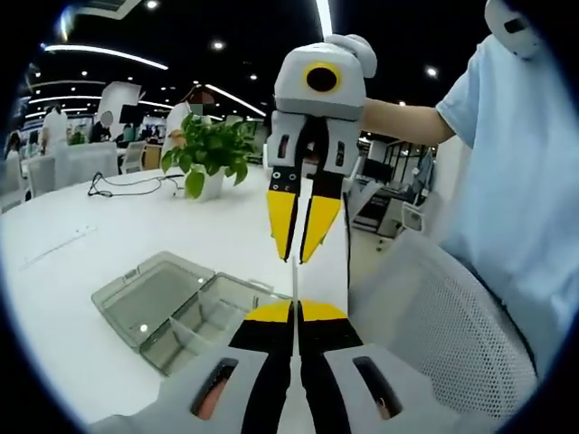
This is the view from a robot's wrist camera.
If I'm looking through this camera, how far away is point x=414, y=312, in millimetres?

190 millimetres

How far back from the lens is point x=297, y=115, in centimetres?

15.7 centimetres

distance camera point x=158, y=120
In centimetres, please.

393.6 centimetres

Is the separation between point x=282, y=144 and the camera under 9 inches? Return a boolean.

True

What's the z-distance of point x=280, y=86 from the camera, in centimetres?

12.8 centimetres

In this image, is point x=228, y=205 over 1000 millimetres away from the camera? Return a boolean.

False

